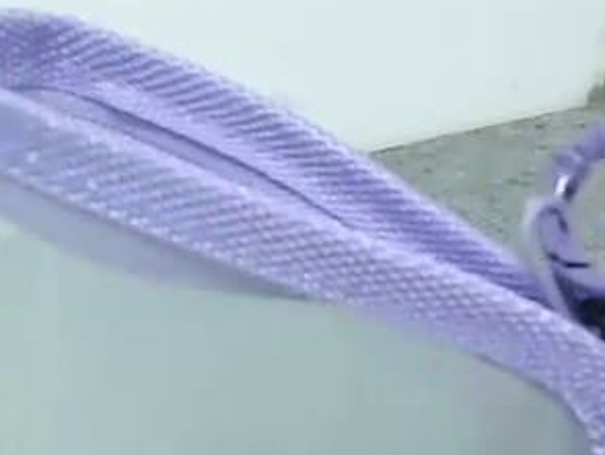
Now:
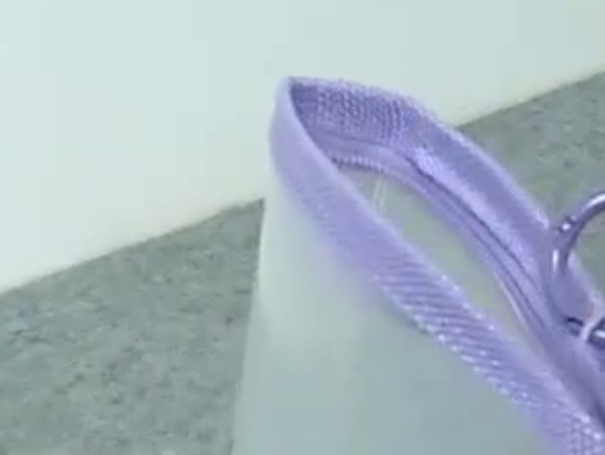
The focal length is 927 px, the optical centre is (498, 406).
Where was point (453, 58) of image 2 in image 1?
[346, 87]
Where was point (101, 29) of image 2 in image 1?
out of view
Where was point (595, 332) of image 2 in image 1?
moved
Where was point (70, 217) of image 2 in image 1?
out of view
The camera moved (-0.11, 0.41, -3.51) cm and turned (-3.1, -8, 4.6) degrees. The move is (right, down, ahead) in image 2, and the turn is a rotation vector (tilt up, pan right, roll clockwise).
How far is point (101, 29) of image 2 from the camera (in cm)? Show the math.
Match in image 1: out of view, so can't triangulate
Depth by eye ~ 43.9 cm
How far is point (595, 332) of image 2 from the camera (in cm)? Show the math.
Match in image 1: it moved, so can't triangulate
Depth by eye ~ 14.4 cm
